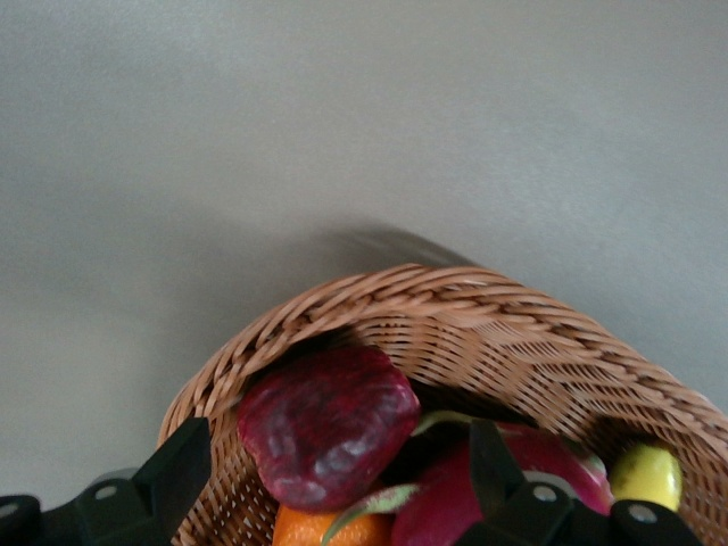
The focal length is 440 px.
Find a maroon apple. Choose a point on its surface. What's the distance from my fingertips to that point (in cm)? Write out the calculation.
Where the fingertips would meet: pixel (339, 444), depth ≈ 16.4 cm
Maroon apple: pixel (328, 423), depth ≈ 18.3 cm
Forward = object depth − fingertip depth = 18.3 − 16.4 = 1.9 cm
Right of the fingertips ≈ -0.6 cm
Down from the fingertips ≈ -0.2 cm
Straight-line distance = √(forward² + right² + down²) = √(1.9² + (-0.6)² + (-0.2)²) = 2.0 cm
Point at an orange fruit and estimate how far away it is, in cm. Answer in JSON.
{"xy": [307, 529], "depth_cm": 21.1}
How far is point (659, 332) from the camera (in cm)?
26.7
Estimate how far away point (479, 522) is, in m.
0.088
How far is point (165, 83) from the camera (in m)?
0.210
